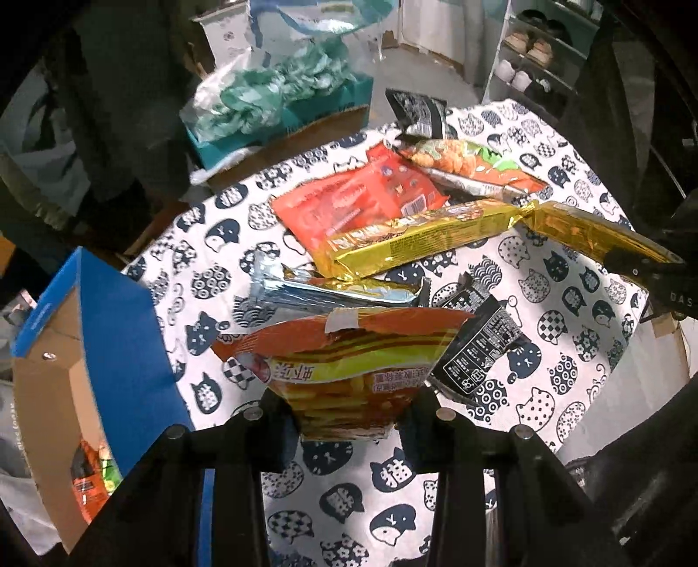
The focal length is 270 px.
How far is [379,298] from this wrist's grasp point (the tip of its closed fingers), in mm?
92

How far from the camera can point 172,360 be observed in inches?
8.42

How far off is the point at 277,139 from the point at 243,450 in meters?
0.454

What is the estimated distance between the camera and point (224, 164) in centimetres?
35.8

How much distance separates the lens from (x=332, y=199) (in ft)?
0.744

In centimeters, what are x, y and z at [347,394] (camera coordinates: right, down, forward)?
(0.0, 3.1, 7.9)

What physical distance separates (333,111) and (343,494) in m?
0.544

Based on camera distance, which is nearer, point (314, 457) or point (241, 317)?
point (314, 457)

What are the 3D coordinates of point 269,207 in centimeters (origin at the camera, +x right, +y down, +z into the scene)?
(-8.0, -9.0, 26.0)

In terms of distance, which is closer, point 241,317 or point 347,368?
point 347,368

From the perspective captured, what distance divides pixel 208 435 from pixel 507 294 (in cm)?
26.8

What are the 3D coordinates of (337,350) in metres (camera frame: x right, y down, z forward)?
(-0.003, 0.015, 0.071)

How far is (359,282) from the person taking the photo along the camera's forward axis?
8.75 inches

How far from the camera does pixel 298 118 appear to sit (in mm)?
374

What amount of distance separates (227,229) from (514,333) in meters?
0.284

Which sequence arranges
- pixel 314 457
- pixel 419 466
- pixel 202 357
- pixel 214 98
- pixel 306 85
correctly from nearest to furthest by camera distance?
pixel 419 466 < pixel 314 457 < pixel 202 357 < pixel 306 85 < pixel 214 98

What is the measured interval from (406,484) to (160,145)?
0.487m

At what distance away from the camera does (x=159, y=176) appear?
298mm

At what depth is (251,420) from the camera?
74mm

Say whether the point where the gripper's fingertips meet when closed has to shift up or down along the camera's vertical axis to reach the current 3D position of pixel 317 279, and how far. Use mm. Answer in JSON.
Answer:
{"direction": "up", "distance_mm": 47}

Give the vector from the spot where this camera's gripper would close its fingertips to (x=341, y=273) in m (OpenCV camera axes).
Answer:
(-0.005, -0.052, 0.089)

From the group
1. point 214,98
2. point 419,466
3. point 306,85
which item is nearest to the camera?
point 419,466

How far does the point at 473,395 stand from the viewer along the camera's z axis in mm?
174

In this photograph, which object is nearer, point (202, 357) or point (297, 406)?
point (297, 406)

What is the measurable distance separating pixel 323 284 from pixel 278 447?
156mm

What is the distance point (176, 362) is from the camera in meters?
0.211

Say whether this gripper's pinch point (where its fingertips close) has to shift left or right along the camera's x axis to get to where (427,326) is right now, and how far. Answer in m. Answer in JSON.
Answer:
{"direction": "right", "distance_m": 0.022}
